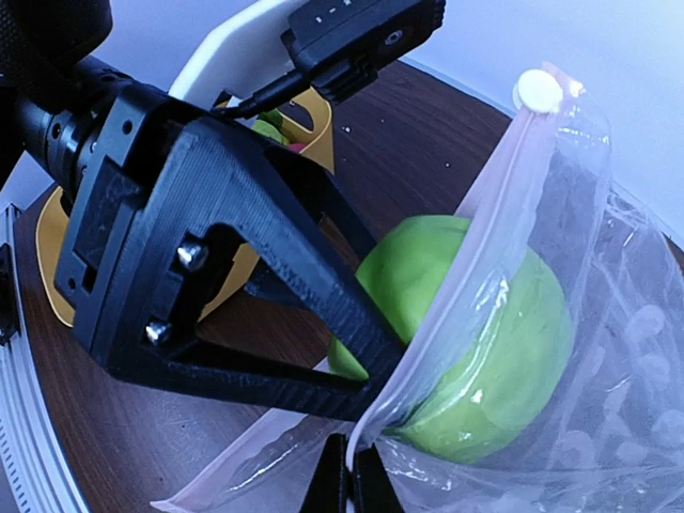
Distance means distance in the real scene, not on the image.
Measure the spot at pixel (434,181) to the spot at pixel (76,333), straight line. Around 37.7 cm.
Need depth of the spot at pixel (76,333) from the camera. Around 7.8 cm.
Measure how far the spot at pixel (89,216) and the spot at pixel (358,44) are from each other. Around 9.0 cm.
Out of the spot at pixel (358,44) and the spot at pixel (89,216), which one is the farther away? The spot at pixel (358,44).
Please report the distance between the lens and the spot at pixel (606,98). Around 32.5 cm.
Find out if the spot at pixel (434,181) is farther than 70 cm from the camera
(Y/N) N.
